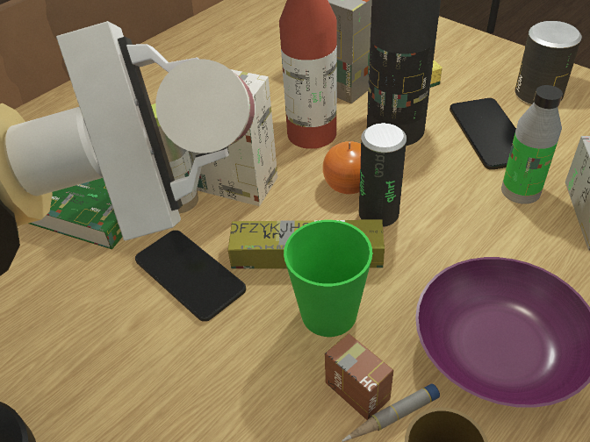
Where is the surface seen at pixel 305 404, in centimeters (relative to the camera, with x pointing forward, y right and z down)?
(64.7, 1.1, 19.0)

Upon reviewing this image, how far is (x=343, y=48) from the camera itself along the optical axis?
95.0 cm

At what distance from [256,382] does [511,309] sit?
299 mm

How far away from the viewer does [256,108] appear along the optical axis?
2.513 feet

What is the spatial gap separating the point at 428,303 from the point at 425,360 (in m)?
0.062

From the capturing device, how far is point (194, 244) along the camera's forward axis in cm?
80.2

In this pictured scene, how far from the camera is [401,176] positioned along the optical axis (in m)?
0.767

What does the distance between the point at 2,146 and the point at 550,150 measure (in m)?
0.622

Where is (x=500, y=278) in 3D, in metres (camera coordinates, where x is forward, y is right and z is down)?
(0.721, 0.237, 0.066)

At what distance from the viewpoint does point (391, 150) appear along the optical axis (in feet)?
2.369

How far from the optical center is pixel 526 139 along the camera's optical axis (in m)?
0.767

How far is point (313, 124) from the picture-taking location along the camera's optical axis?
2.970 feet

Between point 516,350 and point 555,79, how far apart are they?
0.465 meters

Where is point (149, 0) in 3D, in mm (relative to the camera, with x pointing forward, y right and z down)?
(1148, -265, -402)

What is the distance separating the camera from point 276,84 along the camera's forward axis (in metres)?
1.060

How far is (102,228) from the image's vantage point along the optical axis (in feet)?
2.610

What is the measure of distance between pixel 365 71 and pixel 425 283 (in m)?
0.403

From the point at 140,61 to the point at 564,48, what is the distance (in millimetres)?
703
